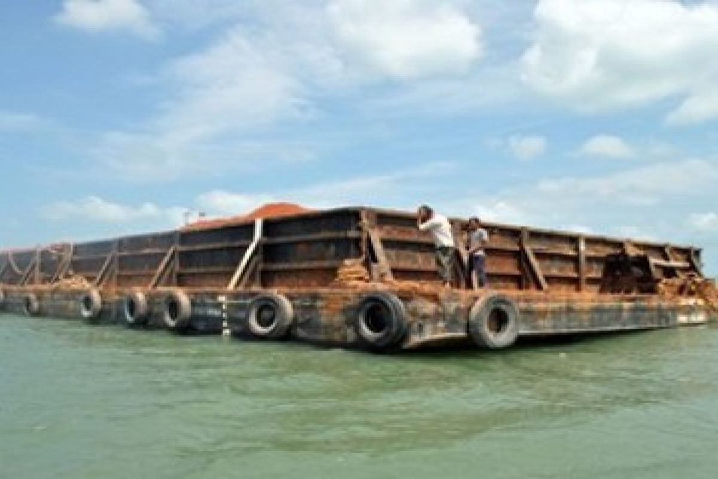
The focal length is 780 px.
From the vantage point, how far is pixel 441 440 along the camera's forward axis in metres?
5.53

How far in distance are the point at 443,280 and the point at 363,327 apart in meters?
1.80

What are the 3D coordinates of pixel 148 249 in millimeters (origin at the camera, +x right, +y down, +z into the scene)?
(-4846, 241, 17828)

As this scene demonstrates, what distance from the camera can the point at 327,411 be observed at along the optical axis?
6473 mm

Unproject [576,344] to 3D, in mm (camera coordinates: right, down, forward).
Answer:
(3692, 1782, 13172)

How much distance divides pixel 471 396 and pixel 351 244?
4.79 meters

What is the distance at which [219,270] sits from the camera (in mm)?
15008

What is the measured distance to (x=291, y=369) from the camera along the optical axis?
877 cm

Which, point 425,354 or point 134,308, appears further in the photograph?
point 134,308

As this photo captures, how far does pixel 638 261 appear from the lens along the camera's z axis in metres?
17.5

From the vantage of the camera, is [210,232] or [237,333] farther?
[210,232]

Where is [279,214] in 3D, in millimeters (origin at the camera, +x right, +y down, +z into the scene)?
(-1847, -592, 18078)

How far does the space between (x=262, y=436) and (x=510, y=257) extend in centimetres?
989

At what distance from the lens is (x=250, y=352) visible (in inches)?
415

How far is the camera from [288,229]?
43.6 ft

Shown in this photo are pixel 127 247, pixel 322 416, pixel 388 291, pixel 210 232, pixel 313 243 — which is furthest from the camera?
pixel 127 247

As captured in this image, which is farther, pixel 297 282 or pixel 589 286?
pixel 589 286

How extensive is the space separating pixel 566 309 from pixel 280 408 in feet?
24.1

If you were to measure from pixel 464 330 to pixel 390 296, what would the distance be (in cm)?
126

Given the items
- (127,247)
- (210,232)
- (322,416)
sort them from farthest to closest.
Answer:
(127,247) > (210,232) > (322,416)

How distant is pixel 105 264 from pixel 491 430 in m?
15.4

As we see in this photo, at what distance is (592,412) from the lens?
6.75m

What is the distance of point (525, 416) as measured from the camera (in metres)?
6.50
